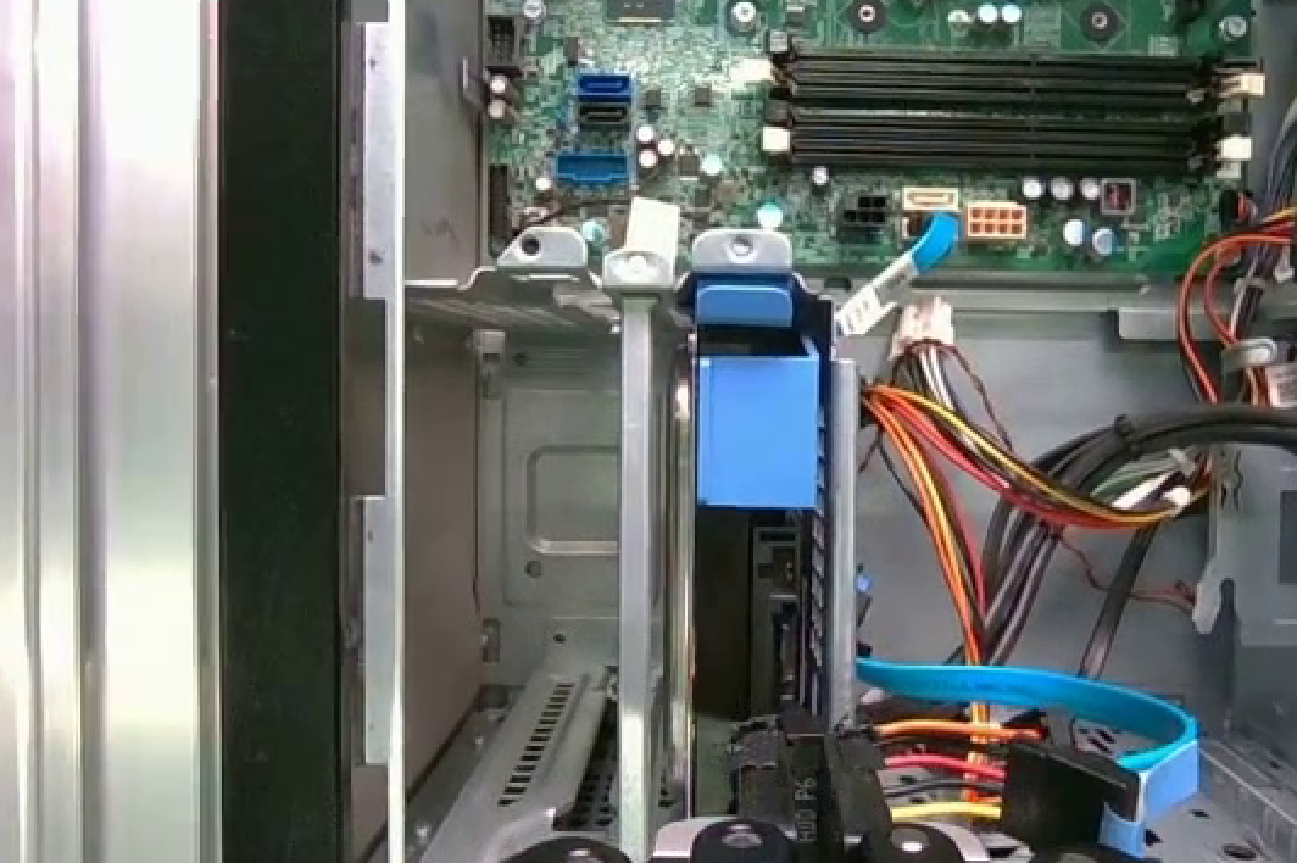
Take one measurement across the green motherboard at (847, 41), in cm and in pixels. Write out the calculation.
Actual span ≈ 24.6 cm
Opposite edges: (488, 41), (1249, 41)
Apparent span = 1249 - 488 = 761 px
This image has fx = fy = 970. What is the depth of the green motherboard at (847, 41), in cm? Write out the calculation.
Distance = focal length × actual span / apparent span = 970 × 24.6 / 761 = 31.4 cm
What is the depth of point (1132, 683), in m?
0.331
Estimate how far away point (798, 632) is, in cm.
17.6
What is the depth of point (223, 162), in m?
0.150
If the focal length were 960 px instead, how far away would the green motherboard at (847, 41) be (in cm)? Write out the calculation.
Distance = focal length × actual span / apparent span = 960 × 24.6 / 761 = 31.0 cm
